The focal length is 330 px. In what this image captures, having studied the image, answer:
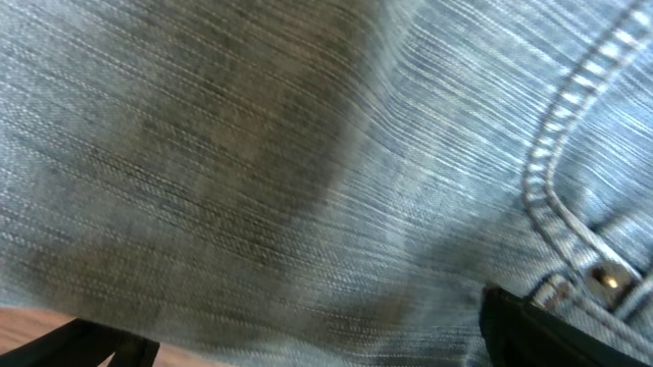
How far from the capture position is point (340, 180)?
9.4 centimetres

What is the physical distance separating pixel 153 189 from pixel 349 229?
56 millimetres

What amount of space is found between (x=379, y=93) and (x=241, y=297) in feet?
0.233

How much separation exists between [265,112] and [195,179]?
0.087 feet

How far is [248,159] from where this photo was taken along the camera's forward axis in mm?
91

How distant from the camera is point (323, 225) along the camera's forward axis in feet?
0.315

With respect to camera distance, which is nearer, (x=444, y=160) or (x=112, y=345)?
(x=112, y=345)

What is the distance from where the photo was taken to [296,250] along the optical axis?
0.319 ft

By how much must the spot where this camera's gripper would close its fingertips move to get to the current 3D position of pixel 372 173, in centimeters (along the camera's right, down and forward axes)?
(1.4, -3.7, 0.1)

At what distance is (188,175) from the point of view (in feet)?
0.295

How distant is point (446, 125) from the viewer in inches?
3.81

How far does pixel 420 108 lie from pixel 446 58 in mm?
15

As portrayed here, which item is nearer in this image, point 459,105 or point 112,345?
point 112,345

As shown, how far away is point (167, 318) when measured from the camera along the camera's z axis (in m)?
0.095

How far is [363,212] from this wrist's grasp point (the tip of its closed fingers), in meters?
0.028

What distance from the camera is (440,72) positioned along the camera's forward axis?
0.306ft

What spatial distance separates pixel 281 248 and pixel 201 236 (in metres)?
0.023

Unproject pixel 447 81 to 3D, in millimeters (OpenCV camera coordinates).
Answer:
(34, -29, 94)

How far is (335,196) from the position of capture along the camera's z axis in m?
0.095

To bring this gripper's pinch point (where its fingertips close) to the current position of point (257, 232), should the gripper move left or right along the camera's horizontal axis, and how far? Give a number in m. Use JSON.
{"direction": "left", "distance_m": 0.019}

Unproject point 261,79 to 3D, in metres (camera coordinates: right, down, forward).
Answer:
(-0.017, -0.028, 0.087)

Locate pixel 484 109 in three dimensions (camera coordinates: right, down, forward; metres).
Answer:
(0.046, -0.022, 0.096)
